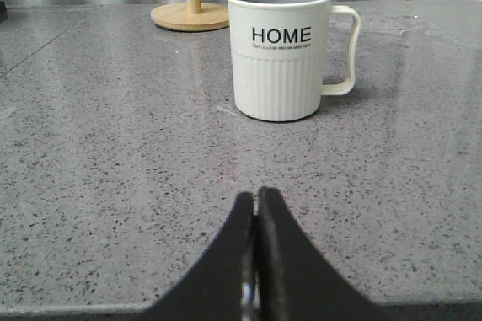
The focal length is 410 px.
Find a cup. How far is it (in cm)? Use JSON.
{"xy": [278, 21], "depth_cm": 29.8}
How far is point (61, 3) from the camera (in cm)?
74.8
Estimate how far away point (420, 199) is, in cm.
25.0
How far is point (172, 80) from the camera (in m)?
0.421
